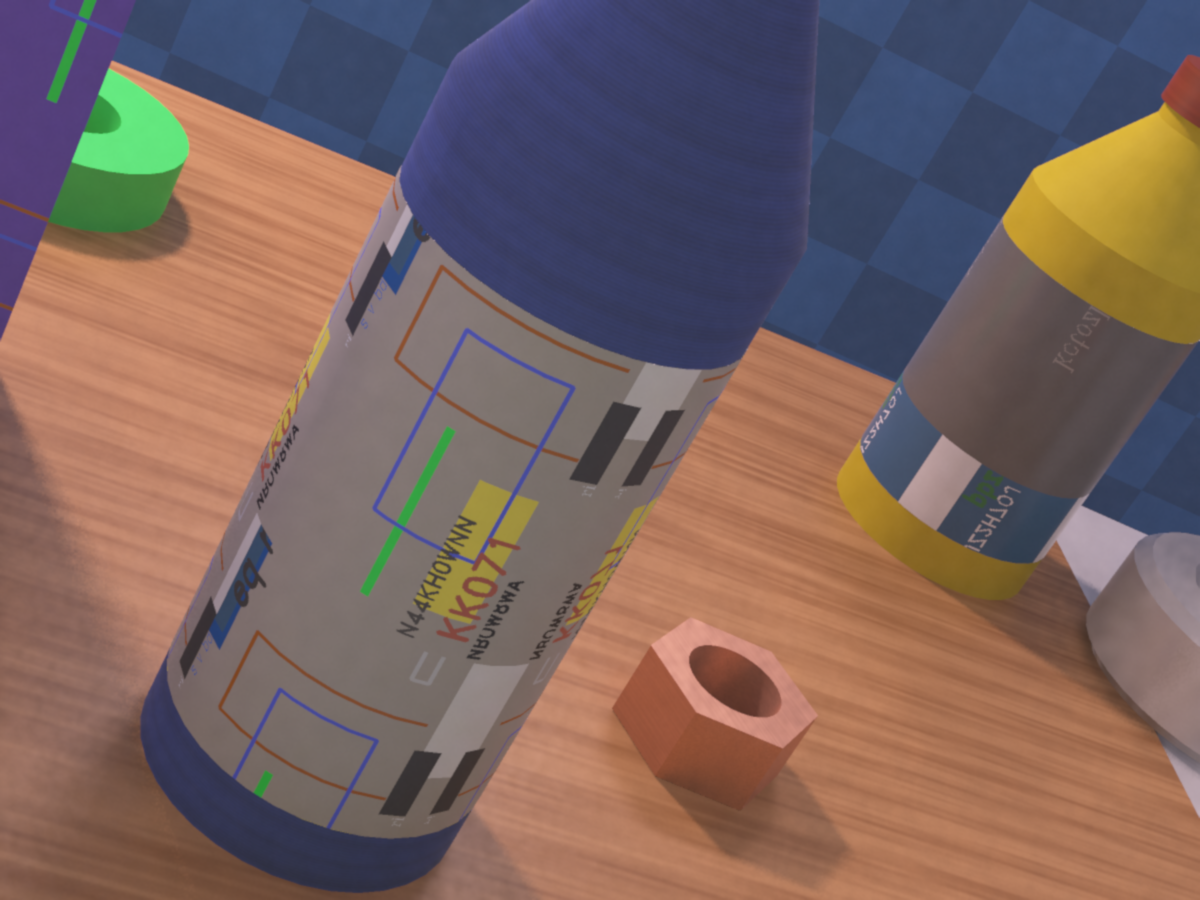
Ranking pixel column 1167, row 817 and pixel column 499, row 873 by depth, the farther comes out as pixel column 1167, row 817.
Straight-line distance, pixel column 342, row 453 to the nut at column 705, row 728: 14.4 cm.
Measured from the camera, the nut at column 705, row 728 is 45.5 cm away.
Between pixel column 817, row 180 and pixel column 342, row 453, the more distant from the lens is pixel column 817, row 180.
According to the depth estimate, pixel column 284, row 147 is 65.5 cm from the camera.
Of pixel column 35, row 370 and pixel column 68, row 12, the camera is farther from pixel column 35, row 370.
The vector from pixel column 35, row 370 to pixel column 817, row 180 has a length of 56.3 cm.
